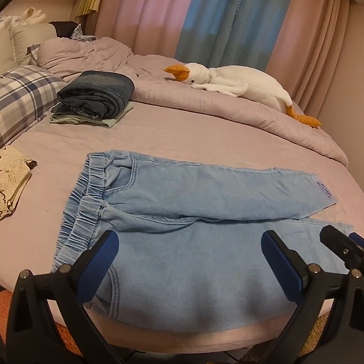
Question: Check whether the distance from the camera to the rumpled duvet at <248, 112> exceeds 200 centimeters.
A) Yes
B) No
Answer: B

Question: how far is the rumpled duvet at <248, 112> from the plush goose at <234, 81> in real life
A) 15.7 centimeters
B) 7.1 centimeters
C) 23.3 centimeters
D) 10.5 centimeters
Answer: C

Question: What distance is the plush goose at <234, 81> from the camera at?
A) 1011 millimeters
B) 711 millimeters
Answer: B

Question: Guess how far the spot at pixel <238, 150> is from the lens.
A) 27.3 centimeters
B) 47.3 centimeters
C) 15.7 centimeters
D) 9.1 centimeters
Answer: B

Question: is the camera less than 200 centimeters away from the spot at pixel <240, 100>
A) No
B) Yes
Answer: B

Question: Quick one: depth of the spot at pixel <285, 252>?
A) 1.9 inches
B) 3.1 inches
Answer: B

